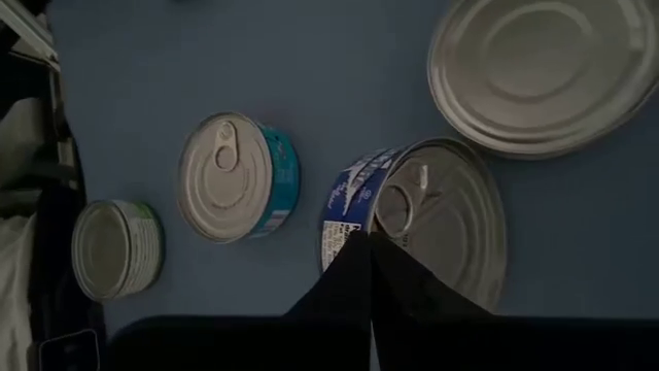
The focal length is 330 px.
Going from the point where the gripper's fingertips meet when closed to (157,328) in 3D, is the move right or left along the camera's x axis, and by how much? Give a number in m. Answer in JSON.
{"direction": "left", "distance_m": 0.029}

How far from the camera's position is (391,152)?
138mm

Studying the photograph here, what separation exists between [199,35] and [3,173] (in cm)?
64.2

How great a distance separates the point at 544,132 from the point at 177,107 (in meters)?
0.27

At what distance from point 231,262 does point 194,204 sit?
0.173 ft

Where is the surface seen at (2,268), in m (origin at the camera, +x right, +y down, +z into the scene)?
(-0.551, 0.135, 0.554)

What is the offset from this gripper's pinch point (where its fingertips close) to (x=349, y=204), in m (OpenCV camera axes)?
(-0.004, -0.012, 0.019)

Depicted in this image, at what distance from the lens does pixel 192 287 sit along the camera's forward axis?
0.27 meters

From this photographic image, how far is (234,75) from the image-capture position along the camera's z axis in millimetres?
258

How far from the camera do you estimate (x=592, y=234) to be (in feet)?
0.49

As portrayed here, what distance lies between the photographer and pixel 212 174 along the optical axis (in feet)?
0.73

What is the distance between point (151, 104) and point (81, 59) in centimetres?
14.5

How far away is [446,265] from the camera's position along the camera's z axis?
0.14 m

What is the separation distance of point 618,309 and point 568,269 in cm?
2.3

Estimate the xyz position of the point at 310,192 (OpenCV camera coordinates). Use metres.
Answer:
(-0.015, 0.003, 0.220)

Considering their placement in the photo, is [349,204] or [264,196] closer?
[349,204]

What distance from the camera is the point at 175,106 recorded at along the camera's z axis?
0.29 meters

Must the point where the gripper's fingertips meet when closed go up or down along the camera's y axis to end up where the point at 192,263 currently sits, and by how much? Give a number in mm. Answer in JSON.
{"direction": "down", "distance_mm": 43}

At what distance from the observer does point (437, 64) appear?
0.15m

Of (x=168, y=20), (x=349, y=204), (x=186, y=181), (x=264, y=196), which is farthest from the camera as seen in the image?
(x=168, y=20)

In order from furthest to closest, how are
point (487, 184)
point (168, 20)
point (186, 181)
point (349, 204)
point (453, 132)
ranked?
point (168, 20)
point (186, 181)
point (453, 132)
point (487, 184)
point (349, 204)

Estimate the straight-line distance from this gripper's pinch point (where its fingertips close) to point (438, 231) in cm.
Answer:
4.8

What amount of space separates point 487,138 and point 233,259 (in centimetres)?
19.2

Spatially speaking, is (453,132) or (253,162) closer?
(453,132)

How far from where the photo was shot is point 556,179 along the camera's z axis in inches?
6.15

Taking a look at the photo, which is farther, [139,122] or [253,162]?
[139,122]

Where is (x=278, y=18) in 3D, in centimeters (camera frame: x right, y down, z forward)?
(-3.9, -12.2, 24.0)
